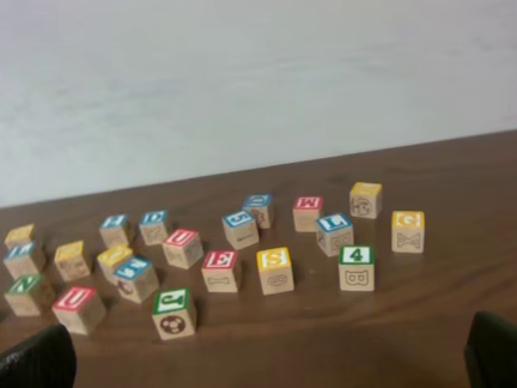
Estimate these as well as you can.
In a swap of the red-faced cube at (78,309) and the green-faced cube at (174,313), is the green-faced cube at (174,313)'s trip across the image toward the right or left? Left.
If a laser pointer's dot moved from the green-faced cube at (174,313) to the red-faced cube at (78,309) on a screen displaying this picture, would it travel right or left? Left.
